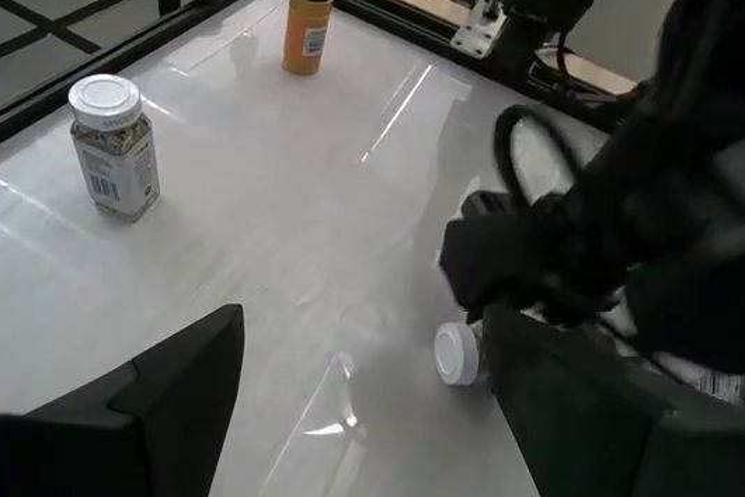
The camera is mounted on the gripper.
Suppose the arm on whichever side of the frame is closer handles the white-capped jar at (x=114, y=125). Is that the left-side arm?
A. no
B. yes
B
Trimming one side off the image so that the white-capped jar is cut out, which side goes, the left or right?
A. left
B. right
A
If a crop mistakenly cut the lid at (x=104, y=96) out of the photo, which half was kept, left or right?
A. right
B. left
A
If the gripper slid straight sideways into the lid, which side of the lid, as the camera sees it, would not take the hit, left or right?
A. left
B. right
A
